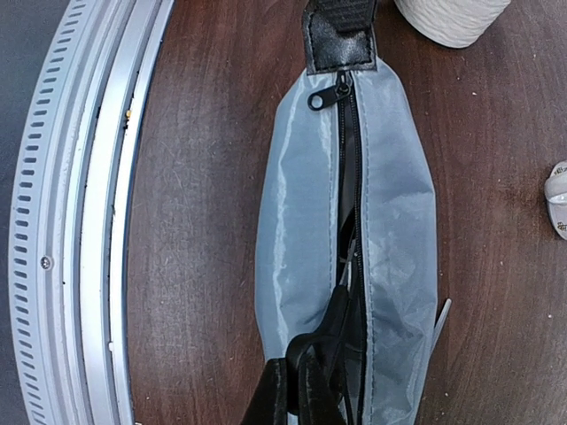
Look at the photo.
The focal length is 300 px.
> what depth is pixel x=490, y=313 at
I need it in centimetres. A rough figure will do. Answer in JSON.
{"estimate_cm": 22}
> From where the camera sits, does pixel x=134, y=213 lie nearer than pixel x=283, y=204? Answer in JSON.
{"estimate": false}
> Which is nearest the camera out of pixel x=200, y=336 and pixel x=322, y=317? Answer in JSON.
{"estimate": "pixel x=322, y=317"}
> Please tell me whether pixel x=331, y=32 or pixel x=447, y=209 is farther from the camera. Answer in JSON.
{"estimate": "pixel x=447, y=209"}
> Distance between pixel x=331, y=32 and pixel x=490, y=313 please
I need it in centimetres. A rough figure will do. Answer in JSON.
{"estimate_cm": 26}
